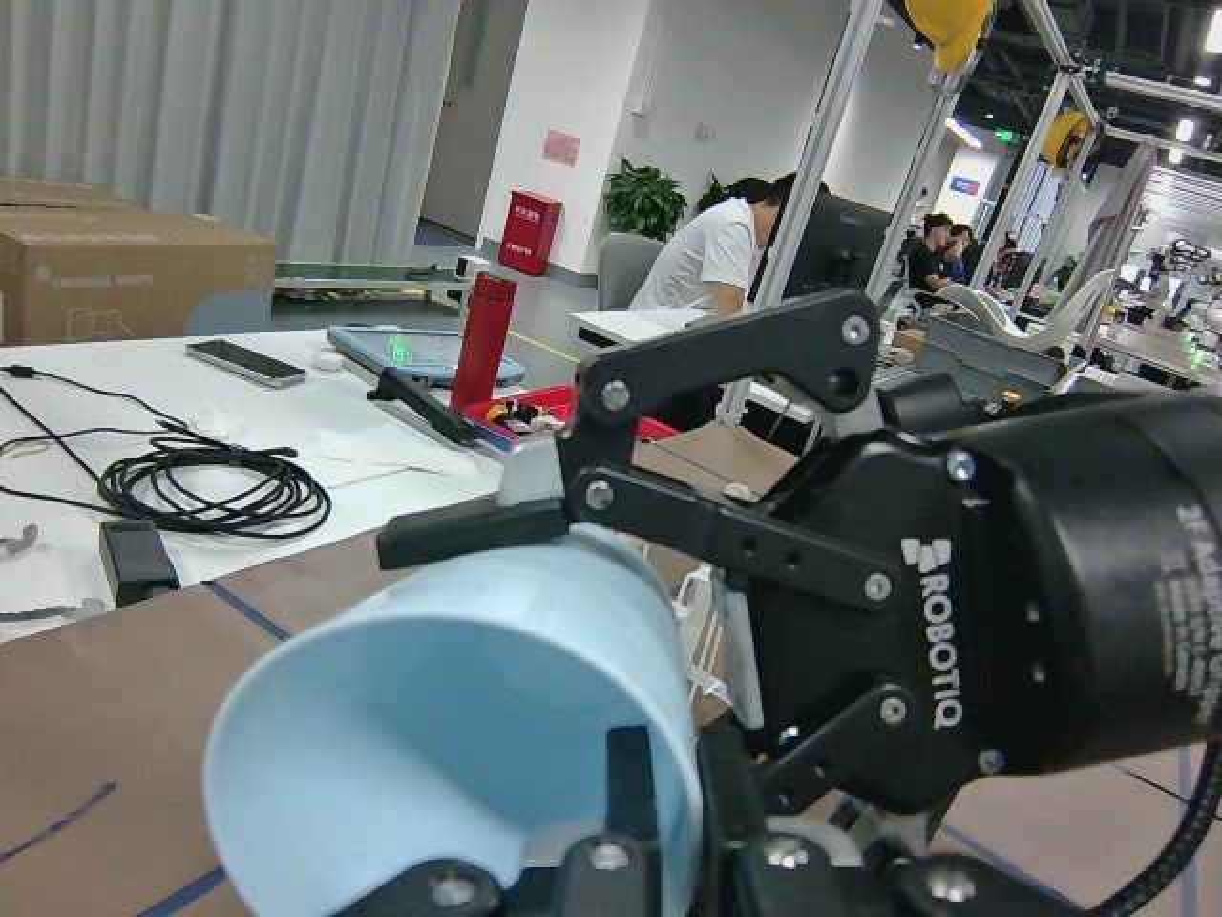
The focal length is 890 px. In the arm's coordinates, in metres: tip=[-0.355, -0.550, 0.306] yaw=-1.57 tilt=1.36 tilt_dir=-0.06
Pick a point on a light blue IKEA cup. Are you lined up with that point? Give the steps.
Light blue IKEA cup: at (430, 725)
Where the gripper would land if lowered straight down: below the image
Offset right in the image ≈ -0.049 m
Offset up in the image ≈ 0.034 m
Image right, in the arm's axes = (cos(yaw), sin(yaw)) = (cos(-1.57), sin(-1.57)) = (0.001, -1.000)
Image up, in the arm's axes = (-sin(yaw), cos(yaw)) = (1.000, 0.001)
Move = offset right × image right + offset up × image up = -0.049 × (0.001, -1.000) + 0.034 × (1.000, 0.001) = (0.034, 0.049) m
Goal = tip + move = (-0.355, -0.550) + (0.034, 0.049) = (-0.321, -0.501) m
Length of the move = √(0.034² + 0.049²) = 0.060 m
Lined up (within 0.02 m)? 0.060 ≥ 0.02, so no
